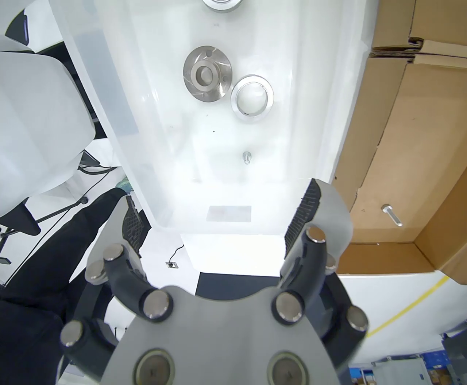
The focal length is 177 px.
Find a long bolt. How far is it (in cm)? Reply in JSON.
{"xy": [391, 215], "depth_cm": 26.7}
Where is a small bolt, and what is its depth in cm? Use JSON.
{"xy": [247, 158], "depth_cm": 25.0}
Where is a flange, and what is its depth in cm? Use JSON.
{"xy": [208, 73], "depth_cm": 18.8}
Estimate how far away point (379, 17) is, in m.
0.144
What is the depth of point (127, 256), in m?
0.078
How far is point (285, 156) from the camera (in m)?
0.249
